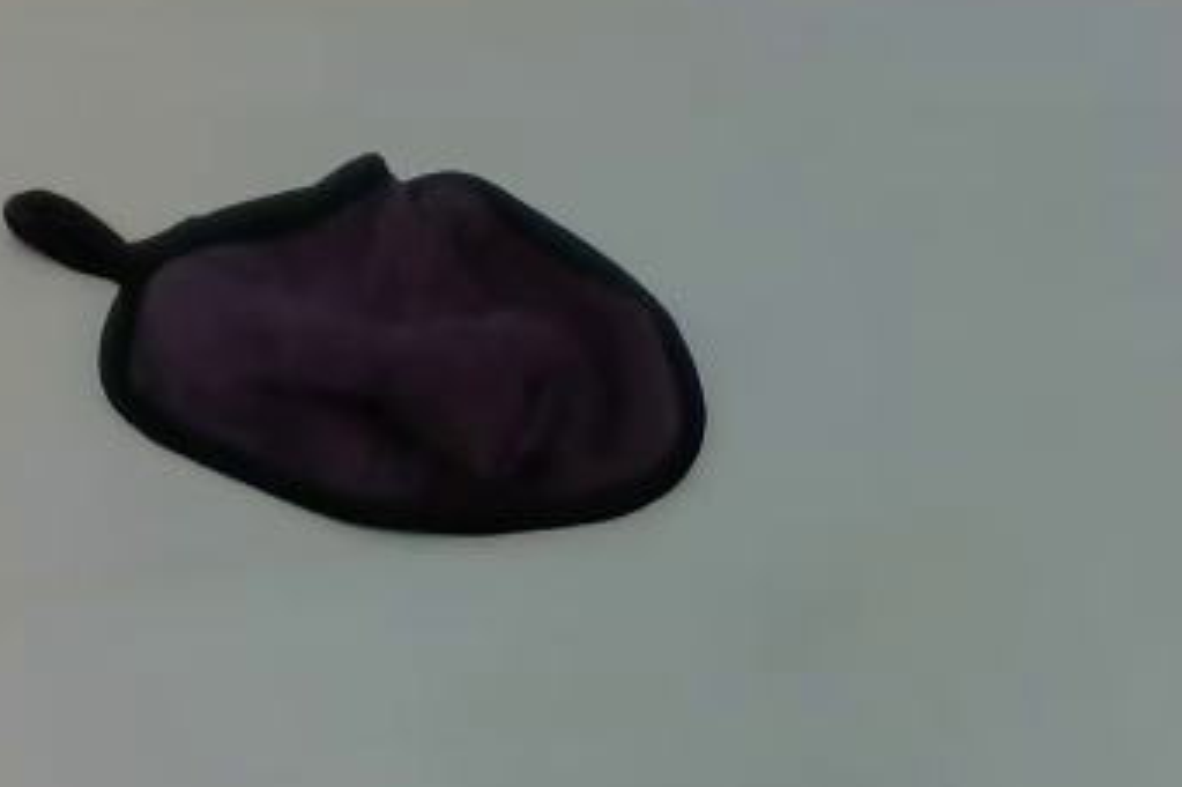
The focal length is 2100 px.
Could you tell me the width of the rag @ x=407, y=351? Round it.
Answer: 16 centimetres, roughly.
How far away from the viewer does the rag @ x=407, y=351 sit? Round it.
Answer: 57 centimetres from the camera.
